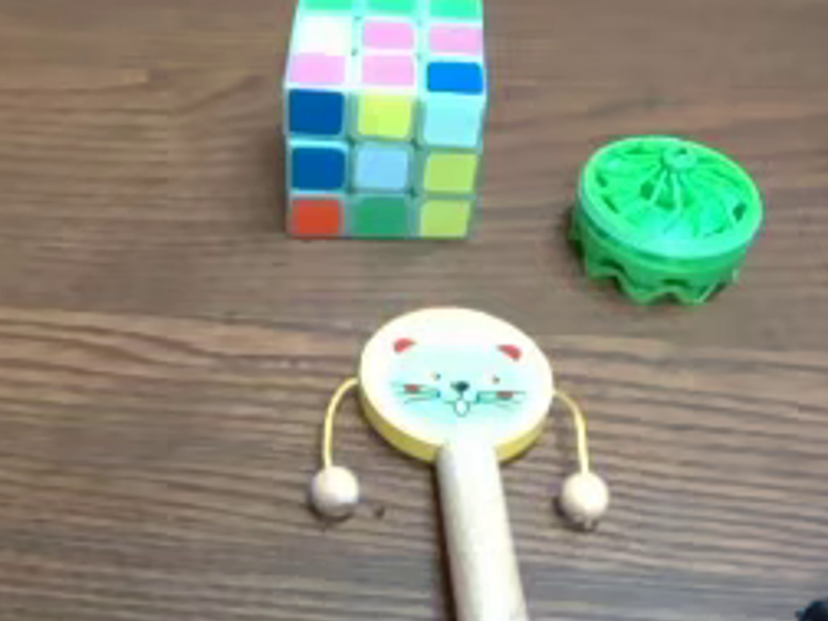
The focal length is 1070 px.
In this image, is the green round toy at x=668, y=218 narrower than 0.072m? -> Yes.
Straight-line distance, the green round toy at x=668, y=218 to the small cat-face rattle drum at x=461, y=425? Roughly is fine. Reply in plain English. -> About 0.09m, straight-line.
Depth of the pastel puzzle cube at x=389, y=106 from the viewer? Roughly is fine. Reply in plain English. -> It's 0.30m away.
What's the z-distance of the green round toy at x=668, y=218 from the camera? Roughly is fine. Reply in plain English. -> I'd estimate 0.31m.
